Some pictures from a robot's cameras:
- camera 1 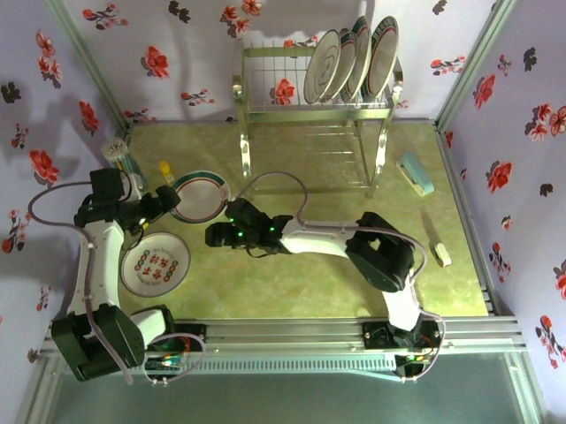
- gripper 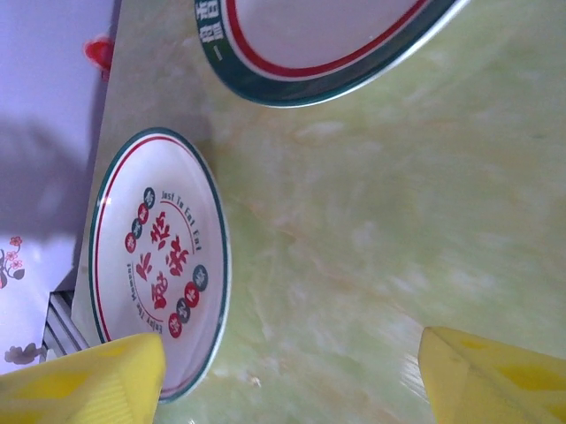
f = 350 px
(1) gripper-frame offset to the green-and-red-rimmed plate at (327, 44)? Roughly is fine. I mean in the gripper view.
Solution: 1 in to the right, 3 in up and 5 in forward to get there.
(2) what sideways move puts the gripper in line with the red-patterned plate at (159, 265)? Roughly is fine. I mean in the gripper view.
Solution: Close to 4 in to the left.
